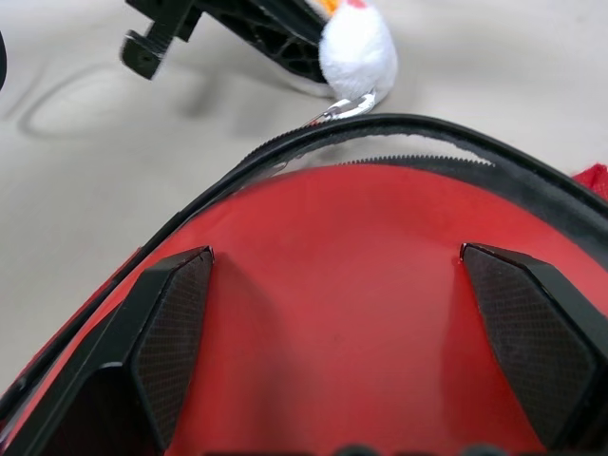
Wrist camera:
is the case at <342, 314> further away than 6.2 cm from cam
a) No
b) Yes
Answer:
b
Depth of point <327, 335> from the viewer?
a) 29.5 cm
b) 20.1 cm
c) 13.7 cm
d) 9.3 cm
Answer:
d
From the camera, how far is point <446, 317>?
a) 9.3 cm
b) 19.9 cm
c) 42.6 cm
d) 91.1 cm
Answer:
a
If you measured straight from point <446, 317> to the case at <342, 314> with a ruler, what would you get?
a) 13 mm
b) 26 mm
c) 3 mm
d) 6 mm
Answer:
b
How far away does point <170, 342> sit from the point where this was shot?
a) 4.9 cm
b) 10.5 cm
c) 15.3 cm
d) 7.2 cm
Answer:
d
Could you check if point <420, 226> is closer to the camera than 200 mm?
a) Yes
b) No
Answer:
a
